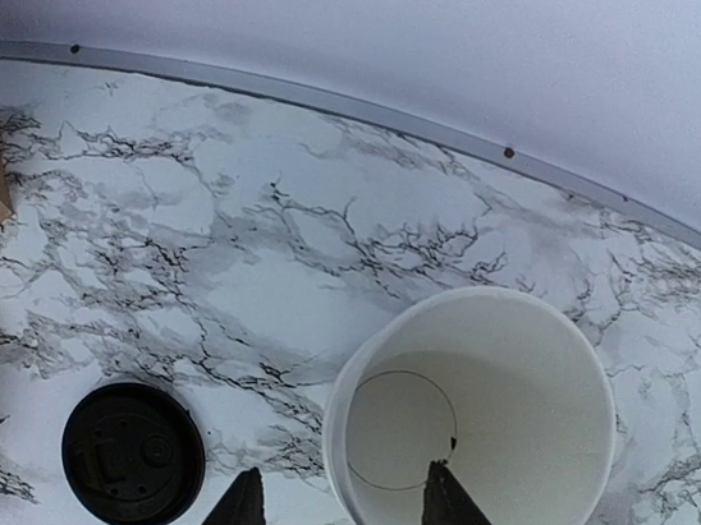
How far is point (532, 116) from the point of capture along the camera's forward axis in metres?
0.317

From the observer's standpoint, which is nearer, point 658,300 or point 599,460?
point 599,460

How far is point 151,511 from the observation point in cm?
19.8

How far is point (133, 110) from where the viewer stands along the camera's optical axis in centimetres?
29.9

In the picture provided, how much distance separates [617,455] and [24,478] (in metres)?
0.408

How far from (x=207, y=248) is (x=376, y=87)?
0.182 m

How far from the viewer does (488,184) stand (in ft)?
1.062

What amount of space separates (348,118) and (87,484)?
30.6 centimetres

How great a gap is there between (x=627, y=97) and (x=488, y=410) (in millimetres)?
251

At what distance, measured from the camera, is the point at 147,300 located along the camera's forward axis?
254 mm

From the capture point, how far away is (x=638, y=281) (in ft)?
1.048

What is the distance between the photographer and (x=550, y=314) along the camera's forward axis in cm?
12.6

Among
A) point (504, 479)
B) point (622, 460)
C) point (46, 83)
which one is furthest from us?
point (46, 83)

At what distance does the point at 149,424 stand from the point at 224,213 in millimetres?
142

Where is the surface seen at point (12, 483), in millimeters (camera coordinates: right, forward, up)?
(-214, 197, -140)

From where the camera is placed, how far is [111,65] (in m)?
0.314

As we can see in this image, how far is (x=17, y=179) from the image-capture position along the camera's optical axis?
0.265 metres

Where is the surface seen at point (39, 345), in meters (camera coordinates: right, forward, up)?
(-0.199, 0.231, -0.053)

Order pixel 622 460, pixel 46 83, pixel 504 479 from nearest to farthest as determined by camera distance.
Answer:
pixel 504 479 < pixel 622 460 < pixel 46 83

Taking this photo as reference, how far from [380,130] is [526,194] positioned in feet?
0.409

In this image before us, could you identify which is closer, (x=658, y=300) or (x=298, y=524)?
(x=298, y=524)

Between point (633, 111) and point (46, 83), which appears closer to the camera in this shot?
point (633, 111)

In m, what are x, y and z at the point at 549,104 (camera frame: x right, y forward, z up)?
(0.152, 0.300, 0.121)
